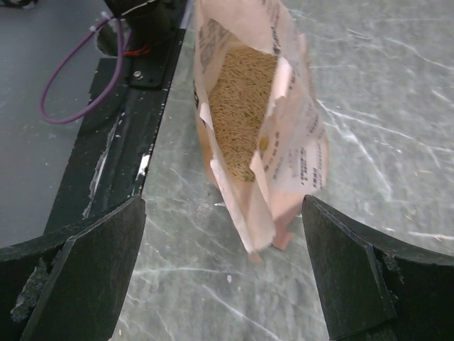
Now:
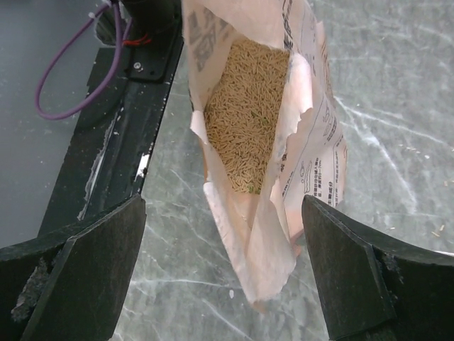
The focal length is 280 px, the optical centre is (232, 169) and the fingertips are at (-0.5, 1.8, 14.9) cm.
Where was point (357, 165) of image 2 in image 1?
[338, 159]
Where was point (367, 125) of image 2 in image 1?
[346, 124]
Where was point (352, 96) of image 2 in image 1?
[333, 100]
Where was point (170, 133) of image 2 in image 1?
[169, 134]
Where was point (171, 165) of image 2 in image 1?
[170, 164]
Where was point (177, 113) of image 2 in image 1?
[175, 116]
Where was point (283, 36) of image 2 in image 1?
[272, 44]
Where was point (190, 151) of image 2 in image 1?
[188, 151]
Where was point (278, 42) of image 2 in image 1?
[269, 49]
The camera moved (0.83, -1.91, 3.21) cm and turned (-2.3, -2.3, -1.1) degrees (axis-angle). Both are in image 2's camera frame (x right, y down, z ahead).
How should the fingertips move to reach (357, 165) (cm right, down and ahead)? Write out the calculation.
Same point in image 1: (338, 159)
Lens distortion: small
Without the rotation = (338, 159) rotated by (2.3, 2.3, 1.1) degrees = (352, 150)
Shift in y = 150 - 165 = -15 px
Pixels from centre = 150 - 169 = -19 px
Depth = (focal length × move down - pixels from centre × move ahead) / shift = (280 × (-1.91) - (-19) × 3.21) / (-15) = (-534.8 - (-60.99)) / (-15) = -473.81 / (-15) = 31.6 cm
Right of the camera = (x - centre x) × depth / focal length = (357 - 232) × 31.6 / 280 = 14.1 cm
Down from the camera = (y - centre y) × depth / focal length = (165 - 169) × 31.6 / 280 = -0.5 cm
Offset = (right, down, depth) - fingertips = (14.1, -0.5, 31.6) - (-0.5, 1.8, 14.9) = (14.6, -2.3, 16.7) cm
Would closing now pinch that exact spot? no
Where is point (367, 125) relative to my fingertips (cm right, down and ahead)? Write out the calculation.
Same point in image 1: (346, 124)
Lens distortion: small
Without the rotation = (346, 124) rotated by (2.3, 2.3, 1.1) degrees = (361, 114)
Shift in y = 114 - 125 = -11 px
Pixels from centre = 114 - 169 = -55 px
Depth = (focal length × move down - pixels from centre × move ahead) / shift = (280 × (-1.91) - (-55) × 3.21) / (-11) = (-534.8 - (-176.55)) / (-11) = -358.25 / (-11) = 32.6 cm
Right of the camera = (x - centre x) × depth / focal length = (367 - 232) × 32.6 / 280 = 15.7 cm
Down from the camera = (y - centre y) × depth / focal length = (125 - 169) × 32.6 / 280 = -5.1 cm
Offset = (right, down, depth) - fingertips = (15.7, -5.1, 32.6) - (-0.5, 1.8, 14.9) = (16.2, -6.9, 17.7) cm
Would closing now pinch that exact spot? no
